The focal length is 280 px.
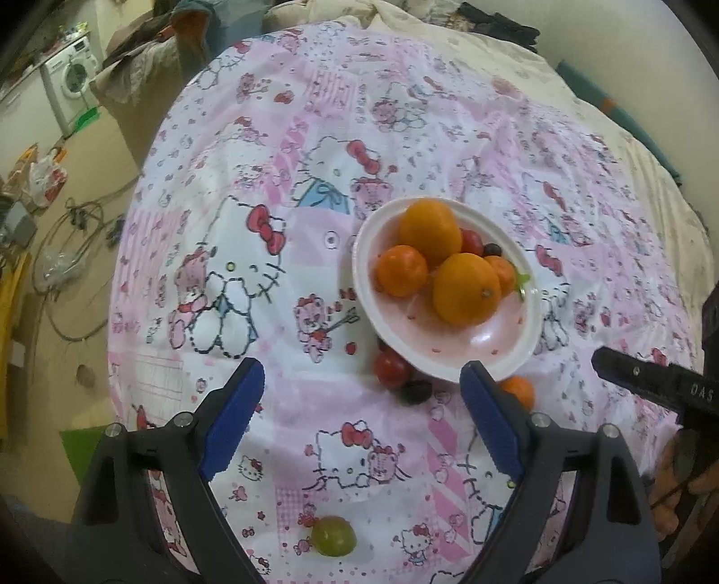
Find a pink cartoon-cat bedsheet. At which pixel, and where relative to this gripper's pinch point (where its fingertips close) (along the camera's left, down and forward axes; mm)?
[279,189], offset (80, -132, 120)

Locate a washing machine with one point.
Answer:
(72, 86)

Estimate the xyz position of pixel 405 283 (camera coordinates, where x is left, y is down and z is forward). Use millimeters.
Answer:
(-36, -4, 223)

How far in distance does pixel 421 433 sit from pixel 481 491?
0.08m

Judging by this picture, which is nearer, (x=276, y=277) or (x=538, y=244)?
(x=276, y=277)

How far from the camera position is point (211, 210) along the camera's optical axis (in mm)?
219

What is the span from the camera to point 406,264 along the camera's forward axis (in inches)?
8.74

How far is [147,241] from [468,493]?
0.39 meters

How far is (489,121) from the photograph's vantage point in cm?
40.7

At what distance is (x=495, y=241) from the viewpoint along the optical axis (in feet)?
0.93

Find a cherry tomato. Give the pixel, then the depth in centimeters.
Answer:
(391, 369), 19.6 centimeters

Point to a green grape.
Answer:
(334, 536)

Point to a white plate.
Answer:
[477, 355]

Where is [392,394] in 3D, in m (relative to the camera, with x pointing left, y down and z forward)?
(-0.024, 0.083, 0.206)

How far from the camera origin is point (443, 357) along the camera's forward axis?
0.720 feet

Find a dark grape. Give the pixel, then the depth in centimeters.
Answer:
(416, 392), 19.9 centimeters

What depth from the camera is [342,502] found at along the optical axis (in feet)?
0.50

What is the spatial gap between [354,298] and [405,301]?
0.156 ft

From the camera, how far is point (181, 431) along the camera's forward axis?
2.40 inches

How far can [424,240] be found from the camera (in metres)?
0.23

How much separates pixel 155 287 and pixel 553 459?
0.29 meters

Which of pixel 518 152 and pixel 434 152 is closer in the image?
pixel 434 152
